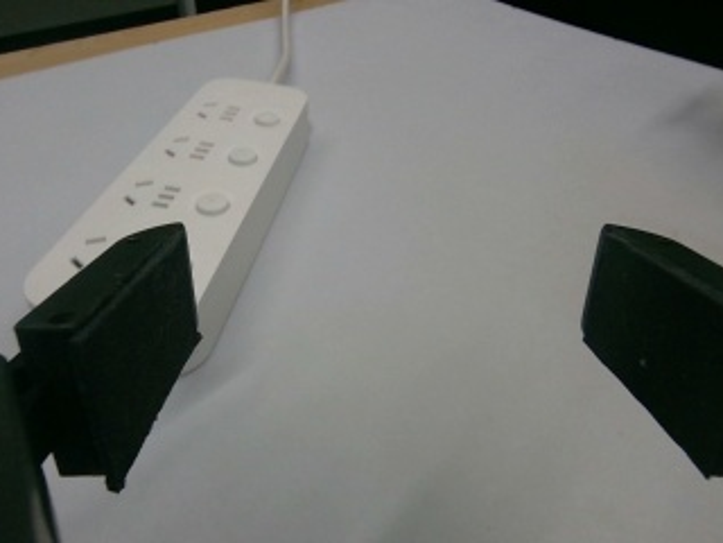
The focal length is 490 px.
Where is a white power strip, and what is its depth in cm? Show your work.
Pixel: (206, 179)
Endpoints: (120, 175), (261, 242)
Span in the image = √((261 - 120)² + (242 - 175)²) = 156 px
Actual span ≈ 7.4 cm
Depth = focal length · actual span / span in the image = 490 · 7.4 / 156 = 23.2 cm
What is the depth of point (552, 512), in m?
0.17
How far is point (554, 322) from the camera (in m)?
0.23
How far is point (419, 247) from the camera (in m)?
0.27
